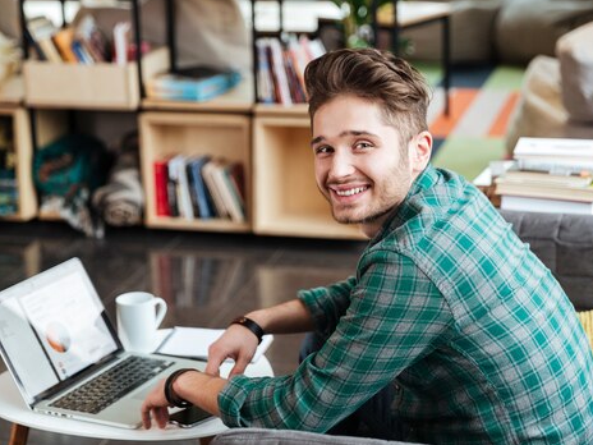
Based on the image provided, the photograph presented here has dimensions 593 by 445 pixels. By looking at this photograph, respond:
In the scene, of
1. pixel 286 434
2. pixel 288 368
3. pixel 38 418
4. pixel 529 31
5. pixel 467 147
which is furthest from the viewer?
pixel 529 31

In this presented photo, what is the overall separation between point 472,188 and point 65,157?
135 inches

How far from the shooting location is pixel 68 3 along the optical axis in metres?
7.00

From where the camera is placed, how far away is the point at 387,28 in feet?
18.7

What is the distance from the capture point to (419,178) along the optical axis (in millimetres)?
1811

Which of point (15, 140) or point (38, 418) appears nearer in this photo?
point (38, 418)

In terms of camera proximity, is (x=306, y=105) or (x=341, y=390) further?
(x=306, y=105)

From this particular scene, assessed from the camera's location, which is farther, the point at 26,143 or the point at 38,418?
the point at 26,143

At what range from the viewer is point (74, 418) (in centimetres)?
208

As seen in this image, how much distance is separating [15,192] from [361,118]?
347 cm

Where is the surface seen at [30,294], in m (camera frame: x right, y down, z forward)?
(-0.51, 0.14, 2.21)

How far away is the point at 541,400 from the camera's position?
1.75m

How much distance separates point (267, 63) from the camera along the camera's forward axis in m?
4.57

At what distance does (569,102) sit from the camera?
423cm

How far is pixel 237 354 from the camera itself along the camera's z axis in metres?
2.16

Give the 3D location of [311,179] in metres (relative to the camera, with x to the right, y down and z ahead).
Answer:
(0.06, -0.18, 4.89)

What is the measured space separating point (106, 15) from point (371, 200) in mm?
3584

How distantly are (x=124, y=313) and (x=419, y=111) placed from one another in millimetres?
873

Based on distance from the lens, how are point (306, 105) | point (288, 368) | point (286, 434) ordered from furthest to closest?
point (306, 105) > point (288, 368) > point (286, 434)

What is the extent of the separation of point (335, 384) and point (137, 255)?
3.06 metres

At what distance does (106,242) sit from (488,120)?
2.76 metres

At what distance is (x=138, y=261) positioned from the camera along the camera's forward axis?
4.57 metres

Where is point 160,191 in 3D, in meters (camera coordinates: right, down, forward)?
(-0.58, -0.13, 4.88)
